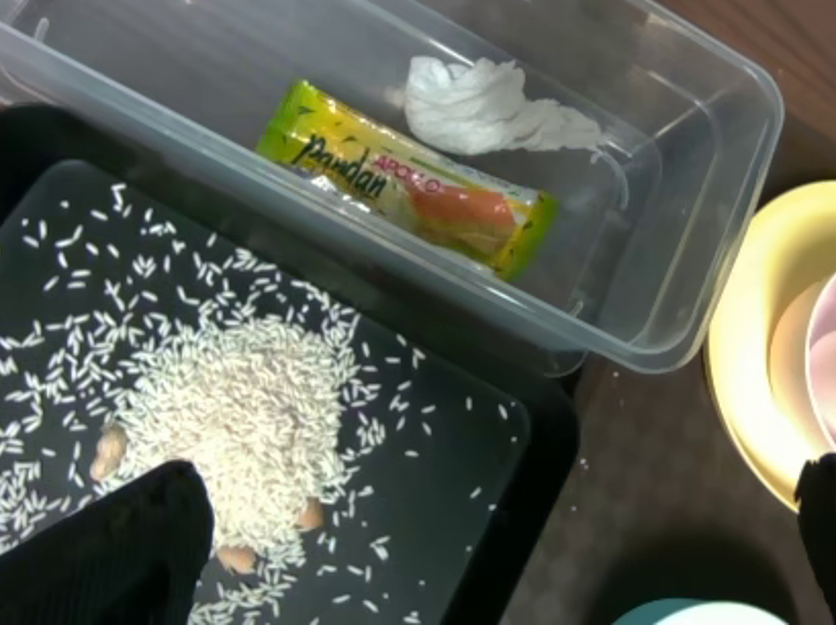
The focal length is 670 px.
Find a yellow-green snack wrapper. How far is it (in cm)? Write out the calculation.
Location: (479, 215)
Edge pixels: (277, 113), (538, 243)
Apparent size = sqrt((538 - 277)**2 + (243 - 113)**2) = 292 px
Actual size ~ 13.3 cm
Depth = focal length * actual size / apparent size = 670 * 13.3 / 292 = 30.5 cm
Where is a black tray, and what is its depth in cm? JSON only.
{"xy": [25, 156], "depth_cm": 27.8}
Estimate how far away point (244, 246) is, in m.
0.300
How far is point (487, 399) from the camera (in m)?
0.314
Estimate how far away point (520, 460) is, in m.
0.312
